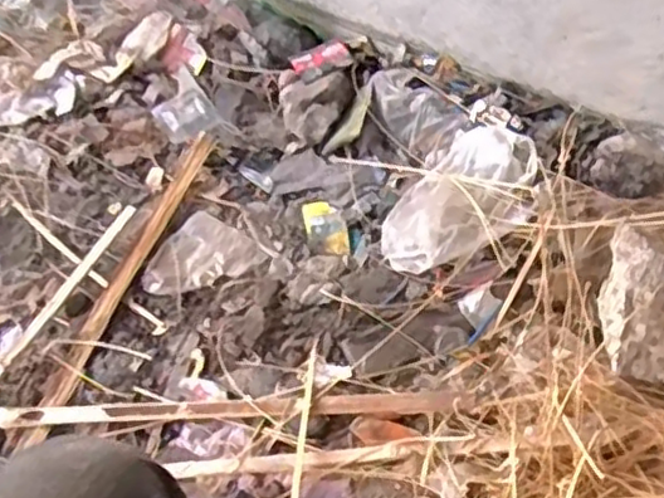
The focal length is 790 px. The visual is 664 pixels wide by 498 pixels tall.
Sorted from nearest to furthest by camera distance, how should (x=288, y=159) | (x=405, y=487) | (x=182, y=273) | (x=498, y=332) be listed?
(x=405, y=487) → (x=498, y=332) → (x=182, y=273) → (x=288, y=159)

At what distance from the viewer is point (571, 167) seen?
3.342 feet

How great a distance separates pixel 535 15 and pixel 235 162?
472 mm

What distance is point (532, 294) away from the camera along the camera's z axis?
3.218ft

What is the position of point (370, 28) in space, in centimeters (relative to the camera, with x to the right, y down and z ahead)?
(6.5, -33.5, 125.1)

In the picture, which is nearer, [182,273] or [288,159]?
[182,273]

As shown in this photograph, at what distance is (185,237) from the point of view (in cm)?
112.4

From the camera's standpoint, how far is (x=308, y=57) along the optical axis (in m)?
1.285

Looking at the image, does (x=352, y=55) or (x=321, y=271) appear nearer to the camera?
(x=321, y=271)

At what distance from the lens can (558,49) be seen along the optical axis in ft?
3.430

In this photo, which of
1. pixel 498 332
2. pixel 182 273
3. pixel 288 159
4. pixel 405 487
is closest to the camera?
pixel 405 487

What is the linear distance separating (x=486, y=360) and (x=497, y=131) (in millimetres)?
337

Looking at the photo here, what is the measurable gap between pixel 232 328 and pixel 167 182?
0.899 feet

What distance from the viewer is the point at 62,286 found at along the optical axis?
42.60 inches

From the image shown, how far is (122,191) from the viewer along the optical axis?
120.7 centimetres

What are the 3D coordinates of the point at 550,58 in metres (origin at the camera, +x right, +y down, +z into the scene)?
(0.298, -0.260, 1.064)

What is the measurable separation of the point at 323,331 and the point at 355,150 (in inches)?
12.70

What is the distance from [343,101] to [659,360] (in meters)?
0.625

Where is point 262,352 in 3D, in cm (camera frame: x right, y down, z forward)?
(-8.1, 12.8, 99.4)

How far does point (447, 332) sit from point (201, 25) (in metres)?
0.703

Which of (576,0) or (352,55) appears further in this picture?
(352,55)

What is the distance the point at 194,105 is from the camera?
1294 millimetres

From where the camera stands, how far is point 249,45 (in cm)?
132.1
